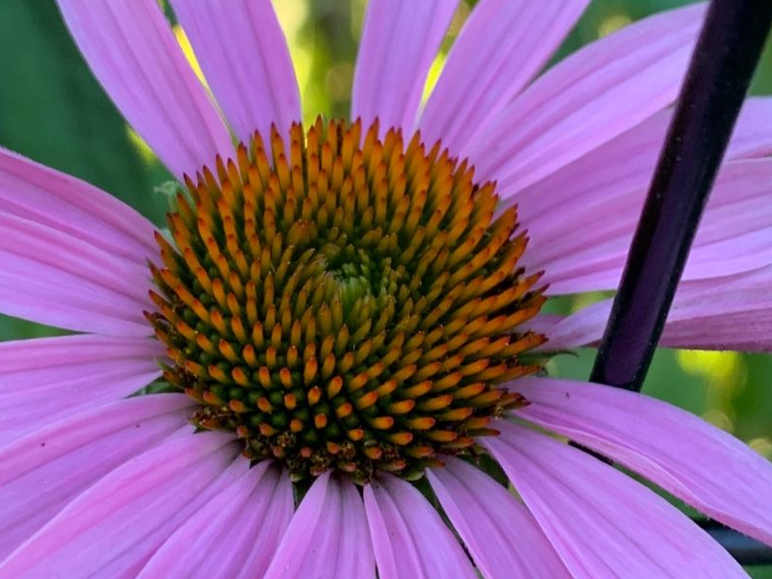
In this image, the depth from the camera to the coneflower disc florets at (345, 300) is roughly 18 centimeters.
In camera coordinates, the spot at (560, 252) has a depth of 17 centimeters.
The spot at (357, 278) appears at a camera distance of 18 centimeters.
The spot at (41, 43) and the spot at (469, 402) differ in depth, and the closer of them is the spot at (469, 402).
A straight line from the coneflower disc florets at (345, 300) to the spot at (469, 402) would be 2 centimeters long.
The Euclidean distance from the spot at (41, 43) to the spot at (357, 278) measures 5 centimeters.
